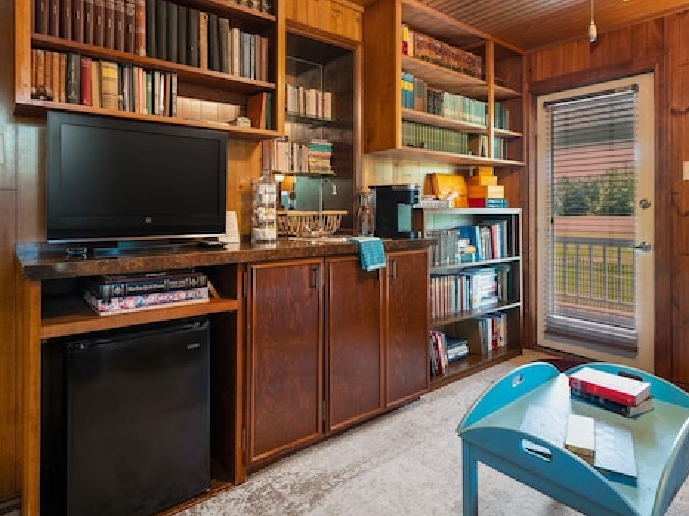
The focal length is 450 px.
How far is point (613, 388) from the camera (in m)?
1.631
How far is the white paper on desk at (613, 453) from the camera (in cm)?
129.2
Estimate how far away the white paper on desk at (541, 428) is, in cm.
143.8
